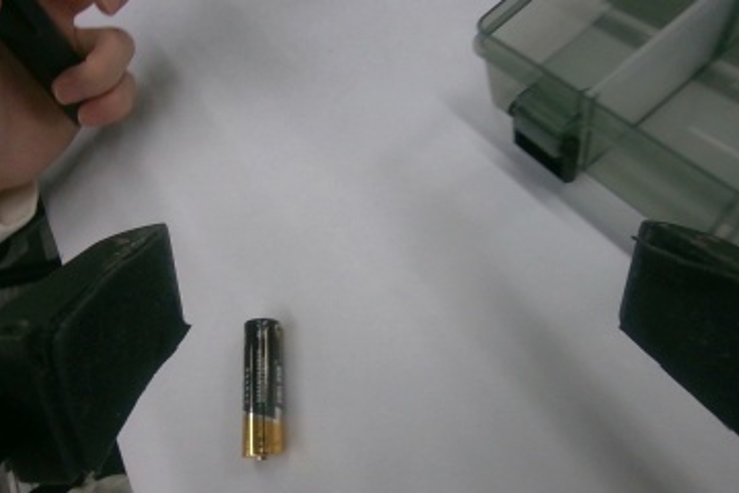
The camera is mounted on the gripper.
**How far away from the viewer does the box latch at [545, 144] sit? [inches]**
About 5.8 in.

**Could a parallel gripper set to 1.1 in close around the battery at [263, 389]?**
Yes.

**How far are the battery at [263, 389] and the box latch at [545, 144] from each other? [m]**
About 0.129 m apart.

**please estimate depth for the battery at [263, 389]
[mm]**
162 mm or so.

